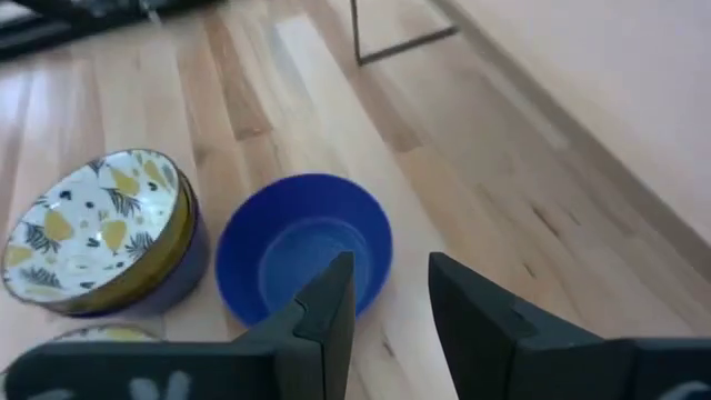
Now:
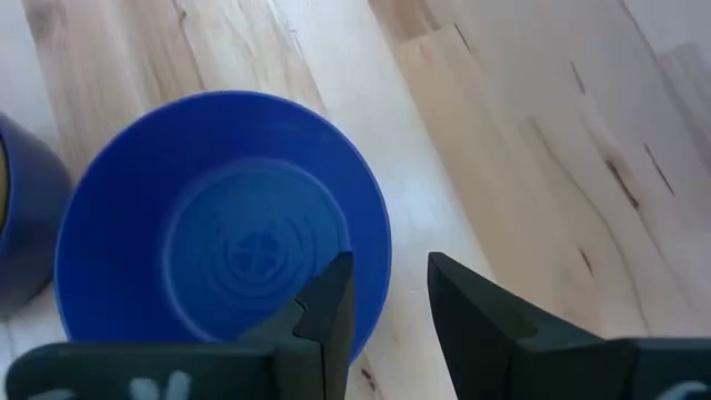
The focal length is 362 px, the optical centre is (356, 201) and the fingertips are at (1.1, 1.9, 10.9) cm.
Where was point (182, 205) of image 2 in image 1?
[270, 246]
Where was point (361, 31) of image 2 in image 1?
[376, 149]
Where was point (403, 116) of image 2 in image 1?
[402, 189]
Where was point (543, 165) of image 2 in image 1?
[491, 211]
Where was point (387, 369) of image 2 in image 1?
[399, 342]
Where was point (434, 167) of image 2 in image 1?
[422, 214]
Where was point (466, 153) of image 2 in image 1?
[441, 206]
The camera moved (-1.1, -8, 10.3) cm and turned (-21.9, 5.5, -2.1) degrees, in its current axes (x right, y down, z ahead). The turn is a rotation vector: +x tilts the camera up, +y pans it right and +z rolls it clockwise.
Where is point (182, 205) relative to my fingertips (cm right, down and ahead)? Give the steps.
Match in image 1: (270, 246)
Lens distortion: small
Corrected for the turn = (270, 246) rotated by (21.9, -5.5, 2.1) degrees = (230, 100)
Shift in y = 100 - 205 = -105 px
Pixels from centre = 100 - 201 = -101 px
Depth = (focal length · move down - pixels from centre · move ahead) / shift = (362 · (-8) - (-101) · 10.3) / (-105) = (-2896 - (-1040.3)) / (-105) = -1855.7 / (-105) = 17.7 cm
Right of the camera = (x - centre x) · depth / focal length = (182 - 356) · 17.7 / 362 = -8.5 cm
Down from the camera = (y - centre y) · depth / focal length = (205 - 201) · 17.7 / 362 = 0.2 cm
From the fingertips = (right, down, depth) - fingertips = (-8.5, 0.2, 17.7) - (1.1, 1.9, 10.9) = (-9.6, -1.7, 6.8) cm
Is that point where the fingertips would close? no
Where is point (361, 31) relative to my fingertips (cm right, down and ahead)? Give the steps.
Match in image 1: (376, 149)
Lens distortion: small
Corrected for the turn = (376, 149) rotated by (21.9, -5.5, 2.1) degrees = (346, -8)
Shift in y = -8 - 31 = -39 px
Pixels from centre = -8 - 201 = -209 px
Depth = (focal length · move down - pixels from centre · move ahead) / shift = (362 · (-8) - (-209) · 10.3) / (-39) = (-2896 - (-2152.7)) / (-39) = -743.3 / (-39) = 19.1 cm
Right of the camera = (x - centre x) · depth / focal length = (361 - 356) · 19.1 / 362 = 0.3 cm
Down from the camera = (y - centre y) · depth / focal length = (31 - 201) · 19.1 / 362 = -9.0 cm
From the fingertips = (right, down, depth) - fingertips = (0.3, -9.0, 19.1) - (1.1, 1.9, 10.9) = (-0.8, -10.9, 8.2) cm
Is that point where the fingertips would close? no
